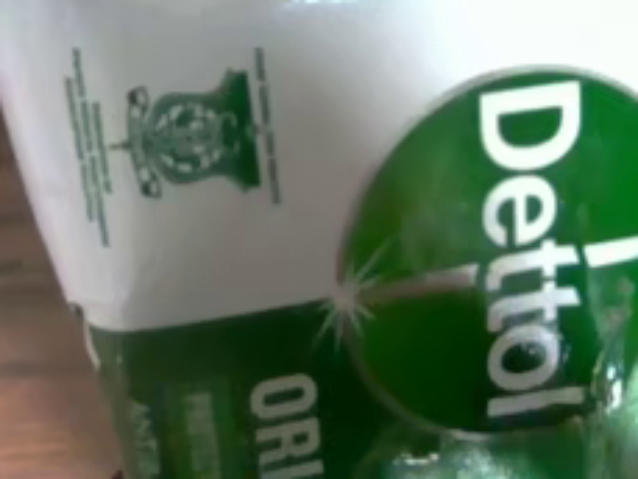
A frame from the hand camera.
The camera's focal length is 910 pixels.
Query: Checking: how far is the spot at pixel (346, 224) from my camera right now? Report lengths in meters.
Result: about 0.06 meters
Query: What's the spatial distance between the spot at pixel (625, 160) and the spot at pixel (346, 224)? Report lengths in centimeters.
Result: about 2 centimeters
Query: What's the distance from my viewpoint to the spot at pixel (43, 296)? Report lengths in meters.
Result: about 0.11 meters
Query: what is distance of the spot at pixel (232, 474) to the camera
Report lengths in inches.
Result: about 3 inches
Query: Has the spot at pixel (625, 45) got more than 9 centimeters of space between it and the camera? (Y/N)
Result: N
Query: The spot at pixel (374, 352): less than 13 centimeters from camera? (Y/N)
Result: Y
